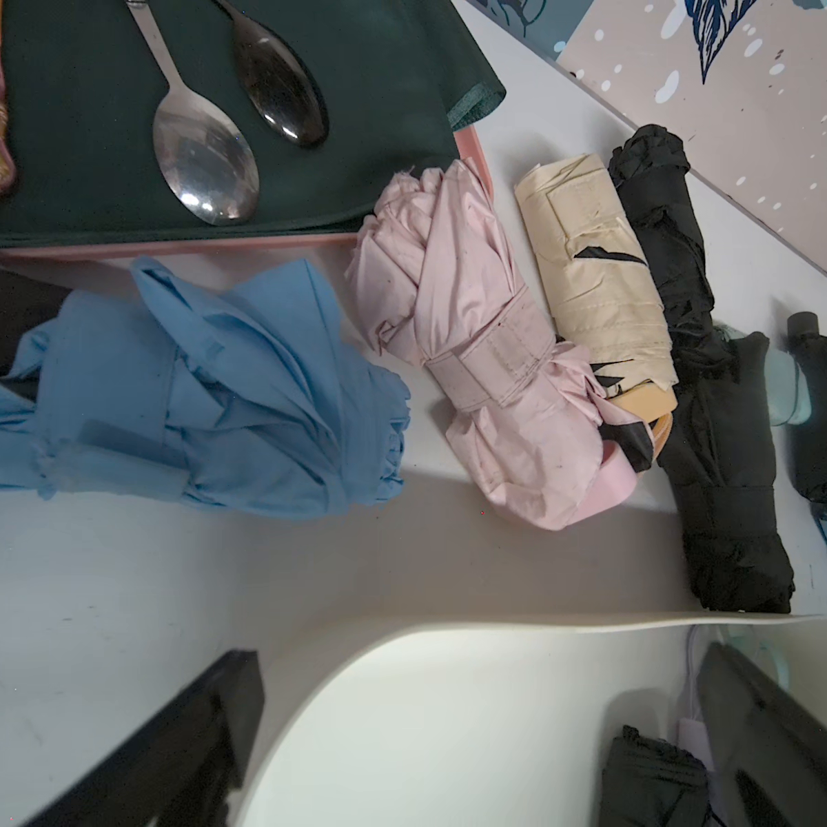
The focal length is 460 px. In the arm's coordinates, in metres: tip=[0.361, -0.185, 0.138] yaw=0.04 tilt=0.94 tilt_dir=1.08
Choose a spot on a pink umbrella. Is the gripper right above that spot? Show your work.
Pink umbrella: pixel (474, 342)
Spot straight below the gripper: (310, 612)
Gap right in the image ≈ 0.045 m
Gap up in the image ≈ 0.105 m
Image right, in the arm's axes = (cos(yaw), sin(yaw)) = (cos(0.04), sin(0.04)) = (0.999, 0.040)
Image up, in the arm's axes = (-sin(yaw), cos(yaw)) = (-0.040, 0.999)
Move = gap right × image right + gap up × image up = 0.045 × (0.999, 0.040) + 0.105 × (-0.040, 0.999) = (0.041, 0.107) m
Goal = tip + move = (0.361, -0.185) + (0.041, 0.107) = (0.402, -0.078) m
Length of the move = √(0.041² + 0.107²) = 0.115 m
Lined up (within 0.02 m)? 0.115 ≥ 0.02, so no
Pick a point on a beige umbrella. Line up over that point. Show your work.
Beige umbrella: pixel (598, 273)
Spot straight below the gripper: (310, 612)
Gap right in the image ≈ 0.142 m
Gap up in the image ≈ 0.176 m
Image right, in the arm's axes = (cos(yaw), sin(yaw)) = (cos(0.04), sin(0.04)) = (0.999, 0.040)
Image up, in the arm's axes = (-sin(yaw), cos(yaw)) = (-0.040, 0.999)
Move = gap right × image right + gap up × image up = 0.142 × (0.999, 0.040) + 0.176 × (-0.040, 0.999) = (0.135, 0.182) m
Goal = tip + move = (0.361, -0.185) + (0.135, 0.182) = (0.496, -0.003) m
Length of the move = √(0.135² + 0.182²) = 0.227 m
Lined up already (within 0.02 m)? 0.227 ≥ 0.02, so no
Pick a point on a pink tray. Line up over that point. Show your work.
Pink tray: pixel (116, 246)
Spot straight below the gripper: (310, 612)
Gap right in the image ≈ -0.087 m
Gap up in the image ≈ 0.125 m
Image right, in the arm's axes = (cos(yaw), sin(yaw)) = (cos(0.04), sin(0.04)) = (0.999, 0.040)
Image up, in the arm's axes = (-sin(yaw), cos(yaw)) = (-0.040, 0.999)
Move = gap right × image right + gap up × image up = -0.087 × (0.999, 0.040) + 0.125 × (-0.040, 0.999) = (-0.092, 0.121) m
Goal = tip + move = (0.361, -0.185) + (-0.092, 0.121) = (0.269, -0.064) m
Length of the move = √((-0.092)² + 0.121²) = 0.152 m
Lined up already (within 0.02 m)? 0.152 ≥ 0.02, so no
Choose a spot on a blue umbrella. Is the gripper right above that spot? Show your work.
Blue umbrella: pixel (150, 387)
Spot straight below the gripper: (310, 612)
Gap right in the image ≈ -0.066 m
Gap up in the image ≈ 0.066 m
Image right, in the arm's axes = (cos(yaw), sin(yaw)) = (cos(0.04), sin(0.04)) = (0.999, 0.040)
Image up, in the arm's axes = (-sin(yaw), cos(yaw)) = (-0.040, 0.999)
Move = gap right × image right + gap up × image up = -0.066 × (0.999, 0.040) + 0.066 × (-0.040, 0.999) = (-0.069, 0.063) m
Goal = tip + move = (0.361, -0.185) + (-0.069, 0.063) = (0.292, -0.122) m
Length of the move = √((-0.069)² + 0.063²) = 0.093 m
Lined up (within 0.02 m)? 0.093 ≥ 0.02, so no
